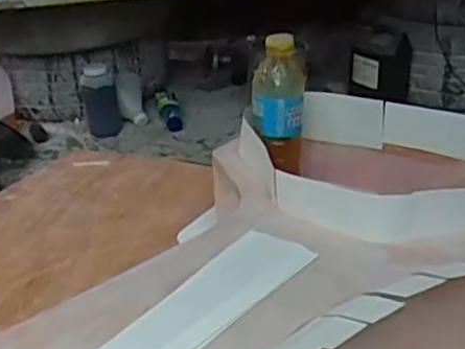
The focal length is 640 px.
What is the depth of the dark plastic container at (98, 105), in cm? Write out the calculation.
Edge pixels: (92, 63), (106, 138)
Real size: about 20.8 cm
Size in pixels = sqrt((106 - 92)^2 + (138 - 63)^2) = 76 px
Depth = focal length * real size / size in pixels = 640 * 20.8 / 76 = 175.2 cm
